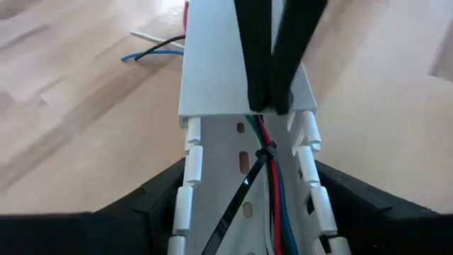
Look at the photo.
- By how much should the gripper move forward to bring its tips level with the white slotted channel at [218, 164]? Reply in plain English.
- Approx. 0.8 cm.
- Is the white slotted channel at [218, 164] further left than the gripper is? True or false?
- True
